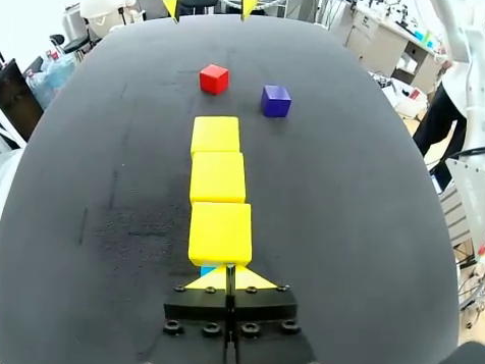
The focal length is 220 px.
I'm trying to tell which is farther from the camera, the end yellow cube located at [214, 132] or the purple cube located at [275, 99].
The purple cube

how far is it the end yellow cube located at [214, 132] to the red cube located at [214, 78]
17.2cm

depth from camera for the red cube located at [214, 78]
26.6cm

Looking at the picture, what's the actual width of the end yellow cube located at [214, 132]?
3.0cm

